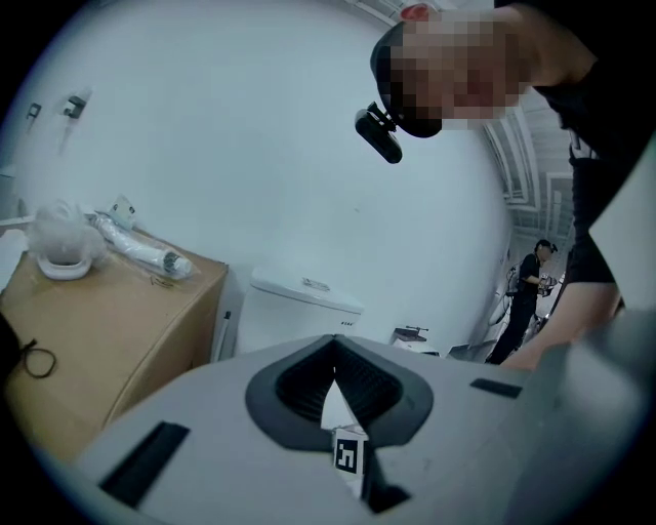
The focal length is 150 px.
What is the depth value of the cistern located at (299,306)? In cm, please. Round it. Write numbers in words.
Thirty-nine centimetres
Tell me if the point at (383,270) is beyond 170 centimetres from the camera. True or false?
False
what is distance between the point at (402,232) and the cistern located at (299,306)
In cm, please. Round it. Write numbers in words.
Sixty-two centimetres
